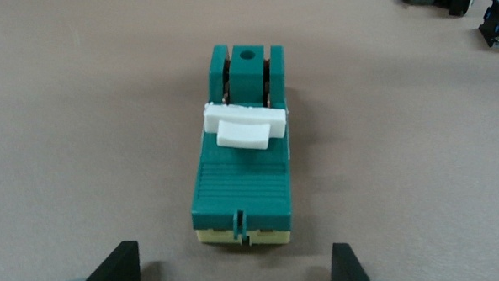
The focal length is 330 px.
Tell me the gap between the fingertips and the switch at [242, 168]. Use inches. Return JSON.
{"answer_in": 1.9}
